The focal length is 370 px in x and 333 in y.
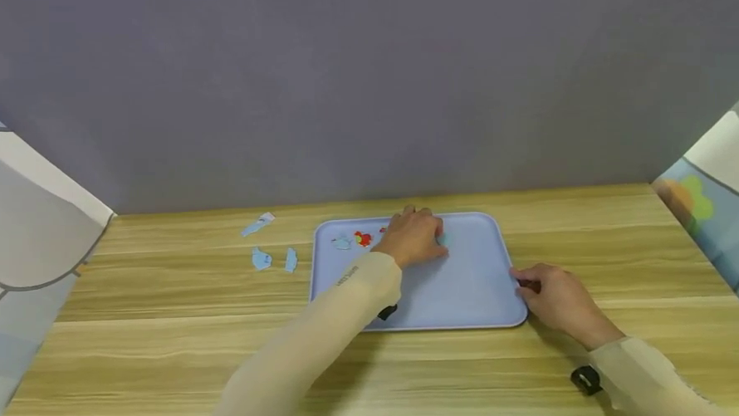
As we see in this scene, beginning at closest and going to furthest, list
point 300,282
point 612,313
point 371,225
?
1. point 612,313
2. point 300,282
3. point 371,225

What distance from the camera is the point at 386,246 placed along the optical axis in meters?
0.500

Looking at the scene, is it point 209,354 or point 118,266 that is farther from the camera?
point 118,266

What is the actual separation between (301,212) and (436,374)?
0.379 m

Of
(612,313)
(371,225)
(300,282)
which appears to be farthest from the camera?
(371,225)

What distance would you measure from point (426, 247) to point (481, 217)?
17.2 centimetres

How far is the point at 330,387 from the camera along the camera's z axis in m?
0.476

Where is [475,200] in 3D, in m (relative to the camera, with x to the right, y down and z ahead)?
(0.187, -0.014, 0.679)

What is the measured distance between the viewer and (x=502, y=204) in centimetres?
66.4

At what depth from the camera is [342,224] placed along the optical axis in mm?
657

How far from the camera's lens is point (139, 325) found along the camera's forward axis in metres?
0.550

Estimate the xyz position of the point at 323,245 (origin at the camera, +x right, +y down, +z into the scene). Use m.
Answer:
(-0.077, 0.070, 0.622)

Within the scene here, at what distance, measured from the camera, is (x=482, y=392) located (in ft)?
1.503

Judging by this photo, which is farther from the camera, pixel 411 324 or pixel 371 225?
pixel 371 225

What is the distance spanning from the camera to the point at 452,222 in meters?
0.641

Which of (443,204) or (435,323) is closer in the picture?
(435,323)

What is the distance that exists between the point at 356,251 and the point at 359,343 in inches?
6.45

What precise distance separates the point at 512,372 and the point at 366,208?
367 millimetres

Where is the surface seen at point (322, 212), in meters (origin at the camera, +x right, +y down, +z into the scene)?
(-0.089, 0.009, 0.694)

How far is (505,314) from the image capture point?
522 millimetres

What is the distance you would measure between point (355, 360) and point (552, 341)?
0.260 metres

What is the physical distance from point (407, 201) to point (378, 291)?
0.293 metres

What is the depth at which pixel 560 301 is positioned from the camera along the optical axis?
17.77 inches
